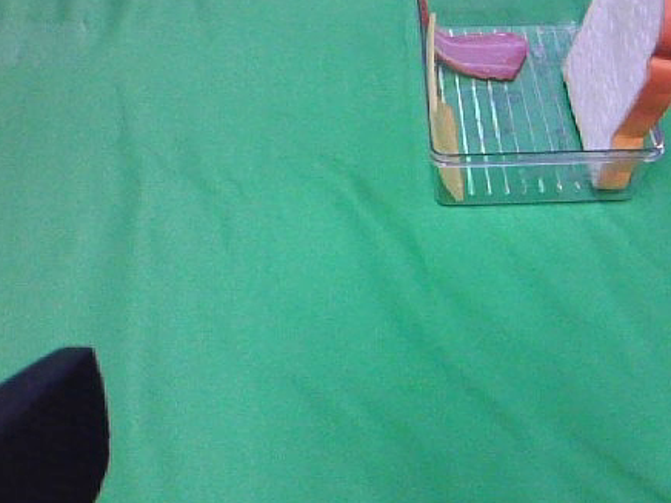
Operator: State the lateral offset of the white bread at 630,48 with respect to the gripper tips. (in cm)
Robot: right by 12.8
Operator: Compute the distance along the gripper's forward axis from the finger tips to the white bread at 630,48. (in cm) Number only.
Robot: 31.8
